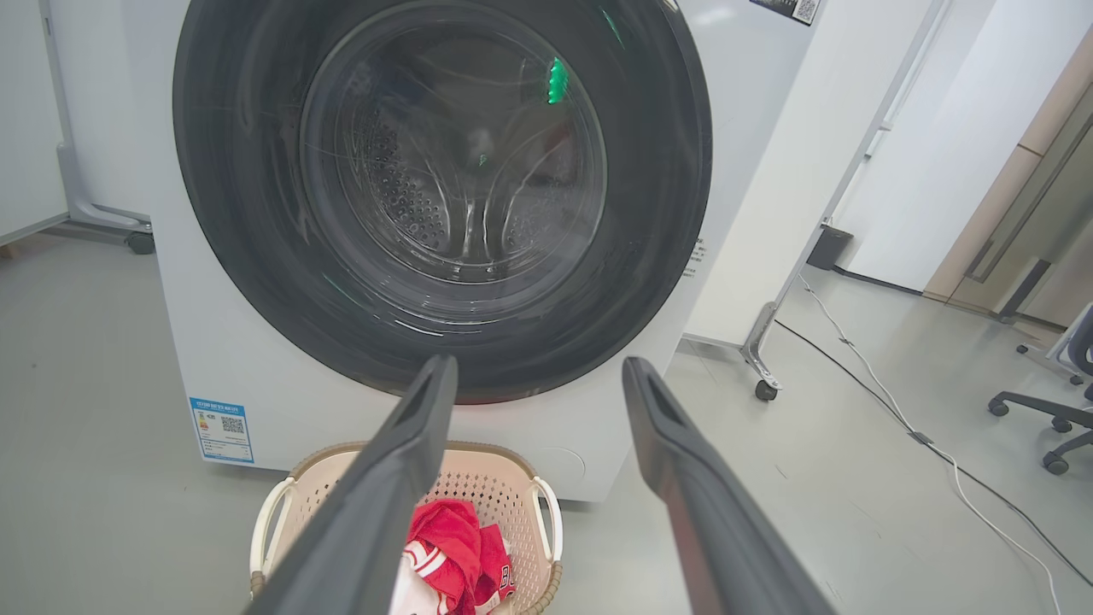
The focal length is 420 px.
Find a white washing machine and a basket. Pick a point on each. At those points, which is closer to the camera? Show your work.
White washing machine: pixel (441, 173), depth ≈ 42.5 cm
Basket: pixel (488, 477), depth ≈ 53.0 cm
Compare the depths: 42.5 < 53.0
Closer: white washing machine
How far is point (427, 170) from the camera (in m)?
0.423
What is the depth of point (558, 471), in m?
0.635
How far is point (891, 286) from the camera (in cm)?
285.5
